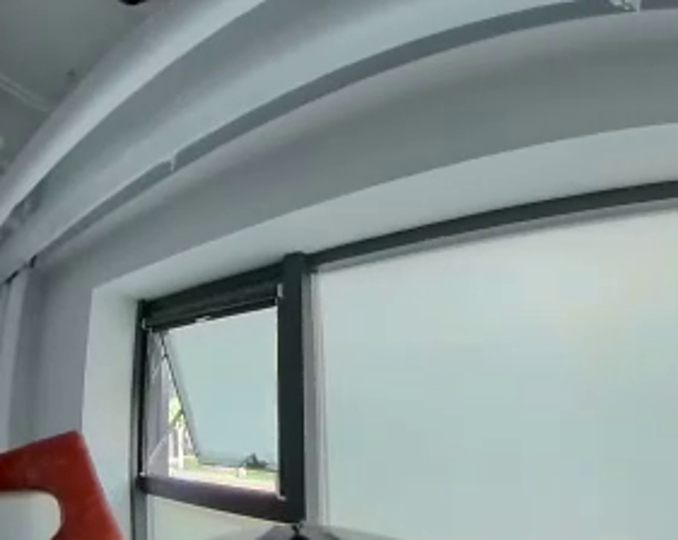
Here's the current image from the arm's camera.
[INFO] lens-to-spot at pixel 107,213 distance: 129 centimeters
[INFO] estimated depth of the spot at pixel 522,456: 85 centimeters
[INFO] the spot at pixel 66,353 camera depth: 136 centimeters
[INFO] the spot at pixel 358,343 depth: 115 centimeters
[INFO] camera-to-spot at pixel 73,391 distance: 125 centimeters
